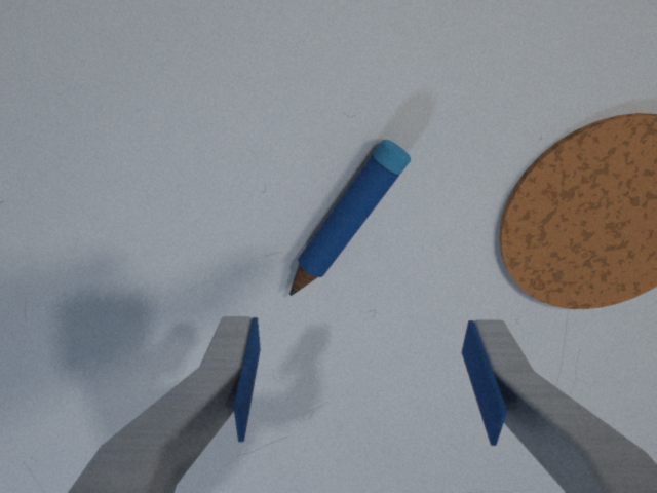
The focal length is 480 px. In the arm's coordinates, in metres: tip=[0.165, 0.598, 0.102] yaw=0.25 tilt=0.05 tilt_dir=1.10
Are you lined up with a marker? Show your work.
Marker: pixel (350, 213)
Where the gripper would land: (345, 205)
Error right in the image ~ 0.003 m
Error up in the image ~ -0.002 m
Image right, in the arm's axes = (cos(yaw), sin(yaw)) = (cos(0.25), sin(0.25)) = (0.969, 0.247)
Image up, in the arm's axes = (-sin(yaw), cos(yaw)) = (-0.247, 0.969)
Move = error right * image right + error up * image up = 0.003 * (0.969, 0.247) + (-0.002) * (-0.247, 0.969) = (0.003, -0.001) m
Target = tip + move = (0.165, 0.598) + (0.003, -0.001) = (0.168, 0.597) m
Length of the move = sqrt(0.003**2 + (-0.001)**2) = 0.003 m
Lined up (within 0.02 m)? 0.003 < 0.02, so yes
